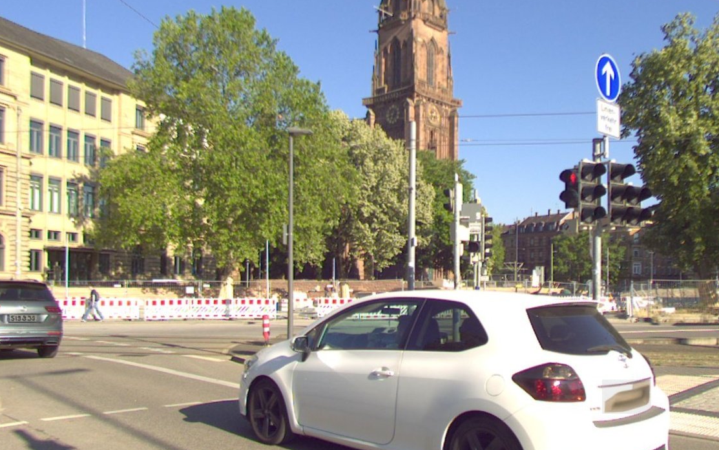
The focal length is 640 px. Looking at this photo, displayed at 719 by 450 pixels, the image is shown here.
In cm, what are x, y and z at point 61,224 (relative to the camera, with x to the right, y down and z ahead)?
(-2495, 8, 5577)

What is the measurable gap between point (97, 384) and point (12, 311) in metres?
3.63

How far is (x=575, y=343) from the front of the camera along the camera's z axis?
3.94 m

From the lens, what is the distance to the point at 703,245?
41.6 meters

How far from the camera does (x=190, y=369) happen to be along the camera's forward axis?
12265 millimetres

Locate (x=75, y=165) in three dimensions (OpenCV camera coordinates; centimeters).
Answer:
(-2450, -490, 5799)

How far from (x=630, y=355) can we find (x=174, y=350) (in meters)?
14.6

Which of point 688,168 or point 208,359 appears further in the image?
point 688,168

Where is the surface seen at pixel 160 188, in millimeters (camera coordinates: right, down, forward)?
(-13106, -2272, 43797)

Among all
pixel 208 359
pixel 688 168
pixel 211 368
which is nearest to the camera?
pixel 211 368

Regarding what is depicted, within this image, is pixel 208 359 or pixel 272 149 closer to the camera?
pixel 208 359

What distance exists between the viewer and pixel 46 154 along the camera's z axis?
5473 cm

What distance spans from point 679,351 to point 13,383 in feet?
31.5

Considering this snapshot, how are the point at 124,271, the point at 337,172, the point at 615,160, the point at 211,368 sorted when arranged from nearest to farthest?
the point at 615,160
the point at 211,368
the point at 337,172
the point at 124,271

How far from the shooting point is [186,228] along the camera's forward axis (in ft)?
144

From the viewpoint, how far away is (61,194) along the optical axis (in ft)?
184

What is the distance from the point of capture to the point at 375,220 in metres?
58.6

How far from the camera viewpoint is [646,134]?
1708 inches

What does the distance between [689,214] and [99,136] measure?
49.3m

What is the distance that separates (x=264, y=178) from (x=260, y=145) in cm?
440

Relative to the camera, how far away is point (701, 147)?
129ft

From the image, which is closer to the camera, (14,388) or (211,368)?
(14,388)

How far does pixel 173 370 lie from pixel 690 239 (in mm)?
42578
